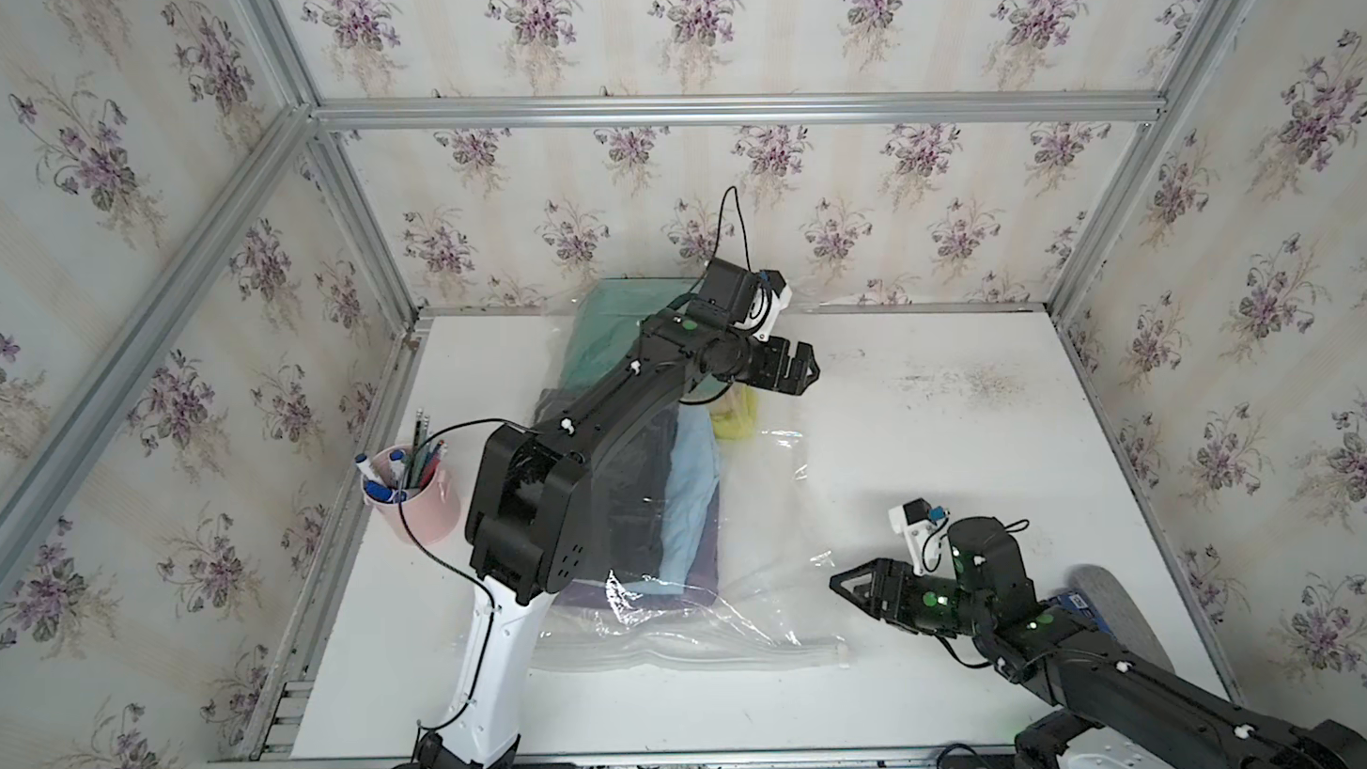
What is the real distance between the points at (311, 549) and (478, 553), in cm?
55.0
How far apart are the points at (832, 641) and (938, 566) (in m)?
0.151
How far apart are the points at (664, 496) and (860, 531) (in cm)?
27.9
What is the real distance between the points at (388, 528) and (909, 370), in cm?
82.4
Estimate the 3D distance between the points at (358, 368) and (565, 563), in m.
0.730
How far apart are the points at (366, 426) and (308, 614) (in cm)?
30.9
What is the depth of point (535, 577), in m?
0.564
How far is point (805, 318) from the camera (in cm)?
116.5
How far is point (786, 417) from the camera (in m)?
1.072
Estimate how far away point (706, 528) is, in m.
0.921
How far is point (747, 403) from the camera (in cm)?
106.5
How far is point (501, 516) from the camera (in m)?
0.575
